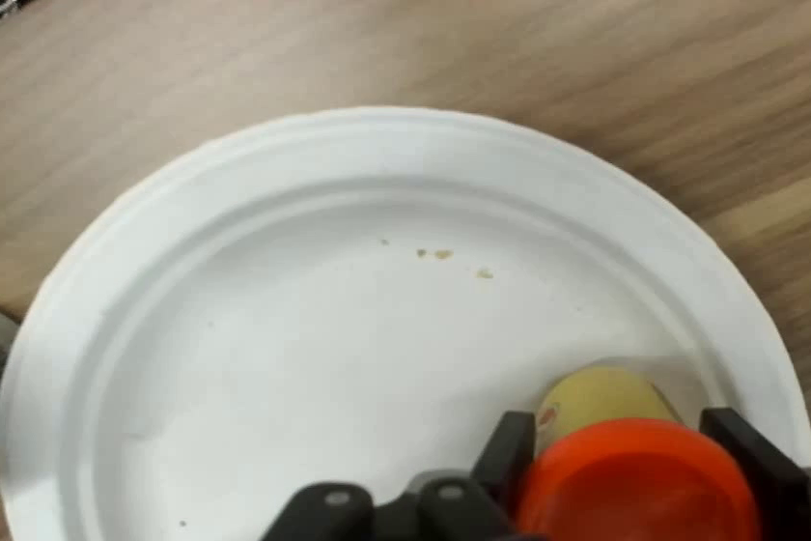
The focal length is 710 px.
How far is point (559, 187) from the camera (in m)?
0.164
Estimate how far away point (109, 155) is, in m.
0.184
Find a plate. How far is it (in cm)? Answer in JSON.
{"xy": [341, 291], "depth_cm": 19.1}
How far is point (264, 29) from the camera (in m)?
0.173
